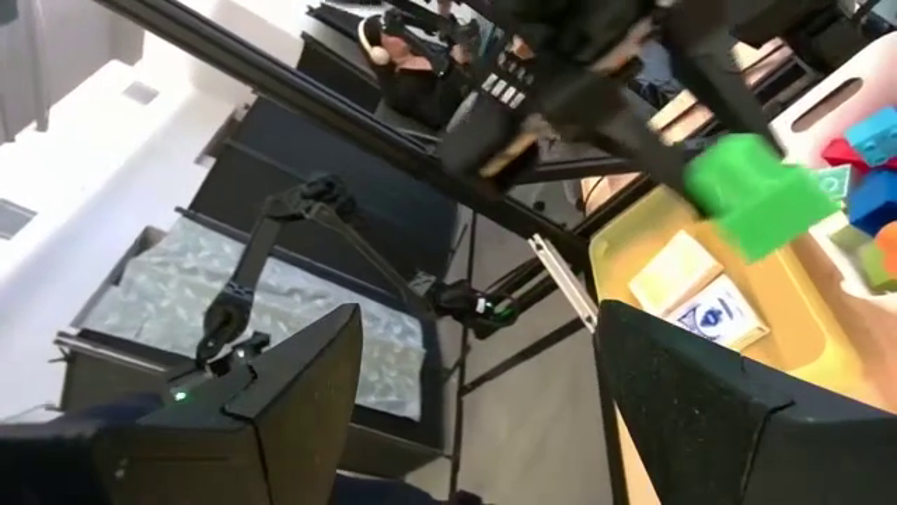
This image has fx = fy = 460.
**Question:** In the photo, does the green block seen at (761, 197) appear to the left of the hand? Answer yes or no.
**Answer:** no

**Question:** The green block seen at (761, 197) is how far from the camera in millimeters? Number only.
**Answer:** 149

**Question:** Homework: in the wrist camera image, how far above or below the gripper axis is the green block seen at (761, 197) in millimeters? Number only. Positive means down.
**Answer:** -19

